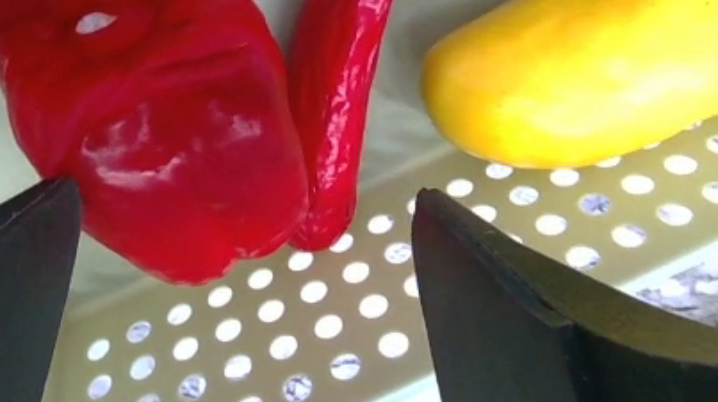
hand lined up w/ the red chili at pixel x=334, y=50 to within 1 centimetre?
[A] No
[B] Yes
A
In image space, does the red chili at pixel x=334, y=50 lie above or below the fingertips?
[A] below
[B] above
B
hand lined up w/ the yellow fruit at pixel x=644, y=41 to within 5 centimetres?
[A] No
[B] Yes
A
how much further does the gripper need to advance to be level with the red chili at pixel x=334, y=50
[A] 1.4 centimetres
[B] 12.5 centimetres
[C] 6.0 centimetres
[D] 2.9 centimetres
C
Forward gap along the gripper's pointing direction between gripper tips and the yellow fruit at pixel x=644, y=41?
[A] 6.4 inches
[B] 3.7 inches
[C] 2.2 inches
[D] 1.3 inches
C
